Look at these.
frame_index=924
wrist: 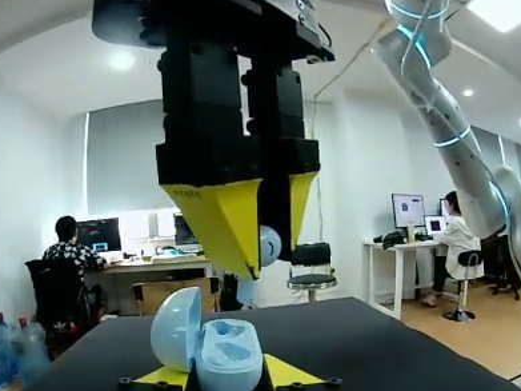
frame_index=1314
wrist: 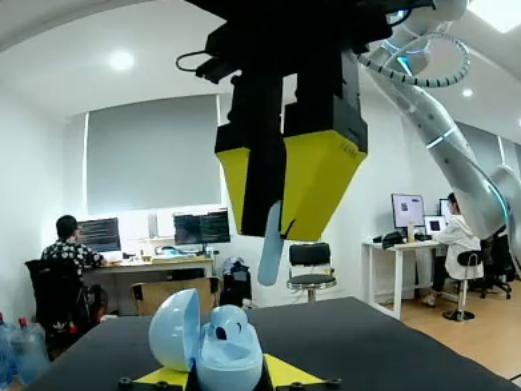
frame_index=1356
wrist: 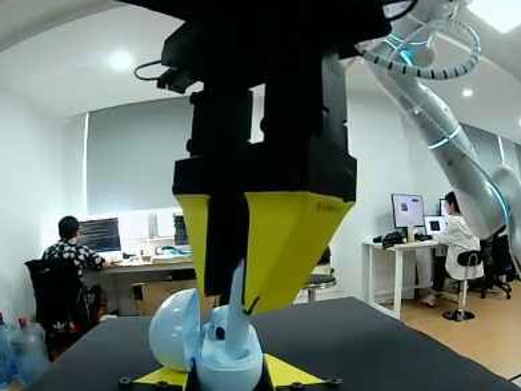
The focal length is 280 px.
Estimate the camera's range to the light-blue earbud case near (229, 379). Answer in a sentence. Looking through the camera, the light-blue earbud case near (229, 379) is about 77 mm away.
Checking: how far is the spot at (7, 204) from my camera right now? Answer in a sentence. In this image, the depth of the spot at (7, 204) is roughly 1663 mm.
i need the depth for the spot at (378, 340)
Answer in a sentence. The distance from the camera to the spot at (378, 340) is 412 mm.
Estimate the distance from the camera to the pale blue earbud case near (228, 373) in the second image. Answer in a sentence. Relative to the camera, the pale blue earbud case near (228, 373) in the second image sits at a depth of 76 mm.
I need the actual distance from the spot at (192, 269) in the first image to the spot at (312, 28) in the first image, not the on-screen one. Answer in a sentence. In the real scene, the spot at (192, 269) in the first image and the spot at (312, 28) in the first image are separated by 2356 mm, point to point.
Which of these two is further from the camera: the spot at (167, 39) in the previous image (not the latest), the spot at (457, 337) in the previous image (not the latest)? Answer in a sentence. Ranking the spot at (167, 39) in the previous image (not the latest) and the spot at (457, 337) in the previous image (not the latest) by depth, the farther comes out as the spot at (167, 39) in the previous image (not the latest).
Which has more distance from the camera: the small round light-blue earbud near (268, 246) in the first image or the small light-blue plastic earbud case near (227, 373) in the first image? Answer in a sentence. Comparing how far the small light-blue plastic earbud case near (227, 373) in the first image and the small round light-blue earbud near (268, 246) in the first image are from the camera, the farther is the small round light-blue earbud.
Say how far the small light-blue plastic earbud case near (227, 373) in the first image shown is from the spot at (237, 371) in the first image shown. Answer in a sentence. The straight-line distance between the small light-blue plastic earbud case near (227, 373) in the first image shown and the spot at (237, 371) in the first image shown is 4 mm.
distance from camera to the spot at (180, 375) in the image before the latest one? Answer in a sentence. The estimated depth of the spot at (180, 375) in the image before the latest one from the camera is 78 mm.
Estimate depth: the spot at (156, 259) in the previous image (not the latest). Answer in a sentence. The spot at (156, 259) in the previous image (not the latest) sits 2182 mm from the camera.
